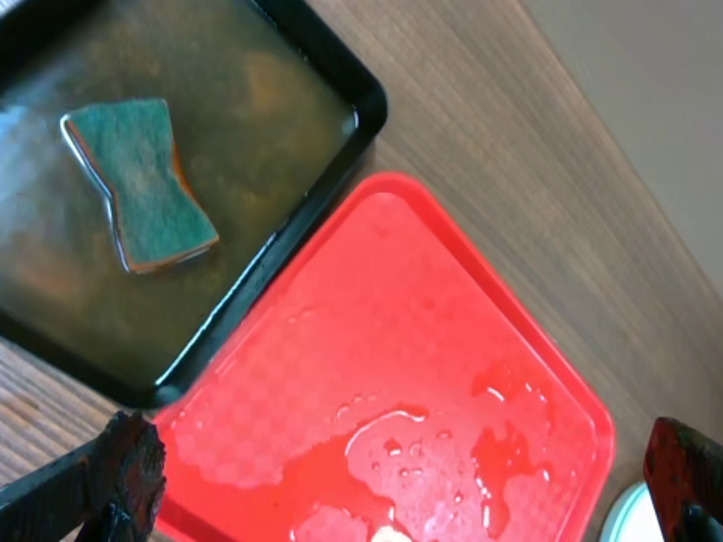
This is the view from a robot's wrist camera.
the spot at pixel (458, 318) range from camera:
42.4 centimeters
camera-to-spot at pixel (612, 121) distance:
53.1 centimeters
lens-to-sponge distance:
28.9 centimeters
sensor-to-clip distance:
can't see any clip
